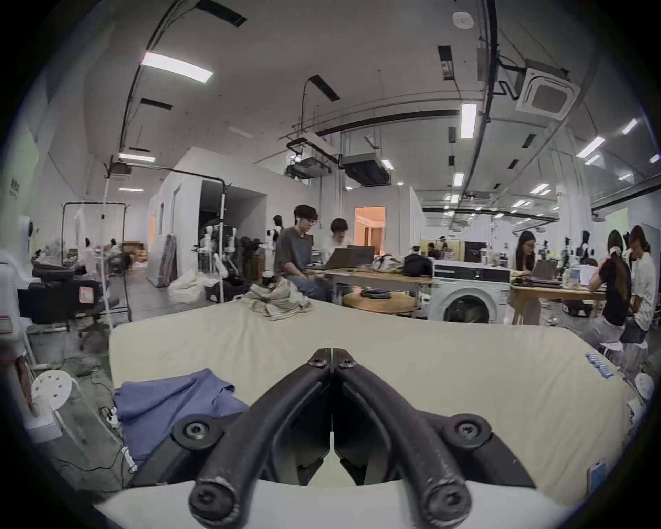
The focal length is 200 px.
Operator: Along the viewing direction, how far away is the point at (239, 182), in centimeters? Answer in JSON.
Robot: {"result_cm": 418}
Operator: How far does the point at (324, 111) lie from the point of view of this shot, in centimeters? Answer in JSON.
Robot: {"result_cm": 483}
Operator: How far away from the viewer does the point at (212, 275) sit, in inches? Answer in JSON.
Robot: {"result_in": 120}
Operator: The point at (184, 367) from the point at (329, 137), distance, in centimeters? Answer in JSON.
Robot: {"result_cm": 693}
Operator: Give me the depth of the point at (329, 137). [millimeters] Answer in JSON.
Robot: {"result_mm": 5650}
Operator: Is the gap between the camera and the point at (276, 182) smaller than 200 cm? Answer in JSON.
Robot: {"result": false}
